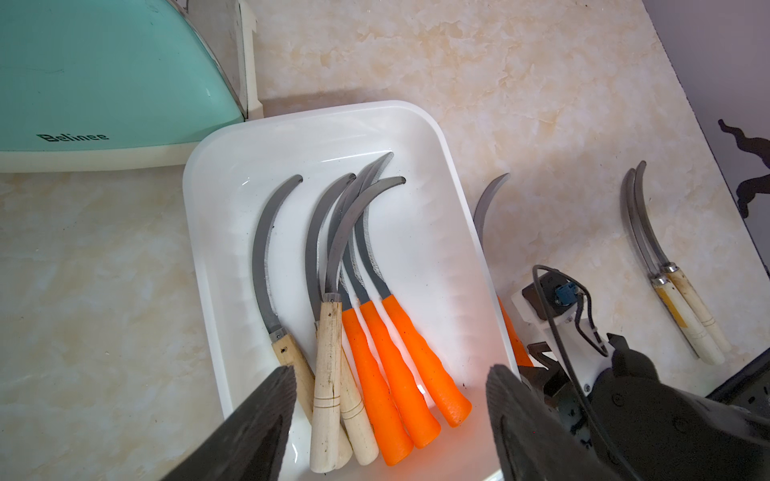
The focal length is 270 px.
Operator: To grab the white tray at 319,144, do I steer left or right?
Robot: left
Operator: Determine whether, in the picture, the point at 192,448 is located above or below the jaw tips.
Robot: below
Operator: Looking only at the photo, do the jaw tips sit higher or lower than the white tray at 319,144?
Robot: lower
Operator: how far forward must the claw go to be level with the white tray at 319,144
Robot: around 9 inches
